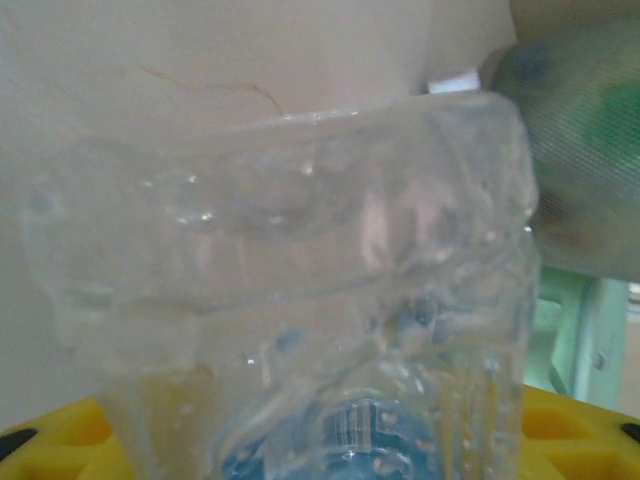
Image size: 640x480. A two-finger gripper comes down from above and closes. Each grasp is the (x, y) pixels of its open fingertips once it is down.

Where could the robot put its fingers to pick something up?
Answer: [[426, 61], [435, 111]]

